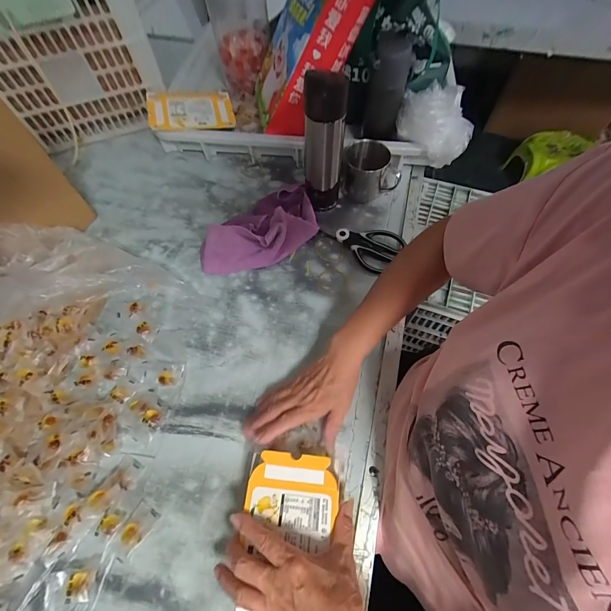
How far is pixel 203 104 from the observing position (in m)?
0.683

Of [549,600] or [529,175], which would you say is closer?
[549,600]

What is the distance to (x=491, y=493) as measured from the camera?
230 mm

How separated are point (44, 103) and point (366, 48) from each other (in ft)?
2.164

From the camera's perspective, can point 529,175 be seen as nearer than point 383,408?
No

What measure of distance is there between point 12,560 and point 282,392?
1.144ft

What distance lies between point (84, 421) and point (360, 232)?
511 mm

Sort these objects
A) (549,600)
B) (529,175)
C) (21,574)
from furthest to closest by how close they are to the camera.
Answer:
(529,175), (21,574), (549,600)

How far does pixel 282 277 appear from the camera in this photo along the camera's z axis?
536 mm

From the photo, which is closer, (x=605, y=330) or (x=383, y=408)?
(x=605, y=330)

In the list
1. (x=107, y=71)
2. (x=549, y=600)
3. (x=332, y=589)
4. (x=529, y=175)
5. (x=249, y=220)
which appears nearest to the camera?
(x=549, y=600)

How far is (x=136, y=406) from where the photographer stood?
429 millimetres

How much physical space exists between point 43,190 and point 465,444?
72.3 centimetres

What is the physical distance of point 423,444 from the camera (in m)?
0.306

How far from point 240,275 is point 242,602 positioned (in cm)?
41.8

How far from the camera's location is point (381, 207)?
0.611 m

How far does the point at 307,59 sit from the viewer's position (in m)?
0.532

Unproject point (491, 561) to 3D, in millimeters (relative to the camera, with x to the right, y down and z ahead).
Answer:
(134, 184, 221)

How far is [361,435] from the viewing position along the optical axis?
41.6 centimetres

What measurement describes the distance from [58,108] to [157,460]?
2.466 ft

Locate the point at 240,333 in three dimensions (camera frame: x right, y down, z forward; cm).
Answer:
(-10.4, 4.4, 49.0)

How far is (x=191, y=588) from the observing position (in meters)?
0.345

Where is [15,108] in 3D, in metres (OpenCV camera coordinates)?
(-0.592, -0.402, 0.628)
